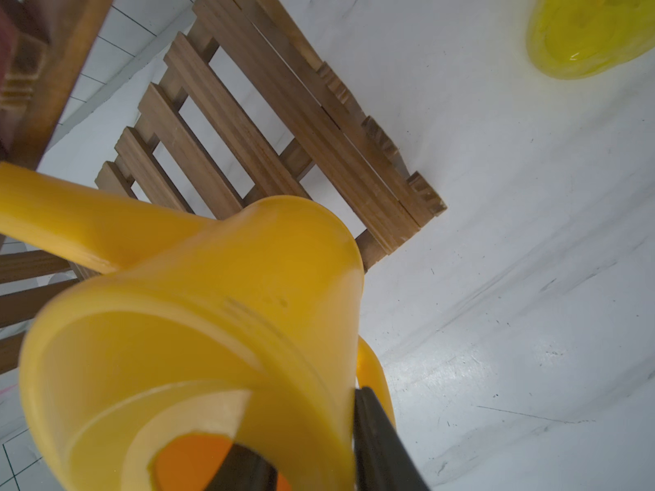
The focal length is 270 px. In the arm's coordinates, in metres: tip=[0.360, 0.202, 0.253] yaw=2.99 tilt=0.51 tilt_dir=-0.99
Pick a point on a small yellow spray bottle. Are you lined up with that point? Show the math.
Small yellow spray bottle: pixel (599, 34)
Going straight down, the gripper lands at: (392, 274)
Offset right in the image ≈ 0.164 m
Offset up in the image ≈ 0.204 m
Image right, in the arm's axes = (cos(yaw), sin(yaw)) = (cos(2.99), sin(2.99)) = (-0.989, 0.151)
Image up, in the arm's axes = (-sin(yaw), cos(yaw)) = (-0.151, -0.989)
Move = offset right · image right + offset up · image up = 0.164 · (-0.989, 0.151) + 0.204 · (-0.151, -0.989) = (-0.193, -0.177) m
Goal = tip + move = (0.360, 0.202) + (-0.193, -0.177) = (0.167, 0.025) m
Distance to move = √((-0.193)² + (-0.177)²) = 0.262 m
Lined up (within 0.02 m)? 0.262 ≥ 0.02, so no
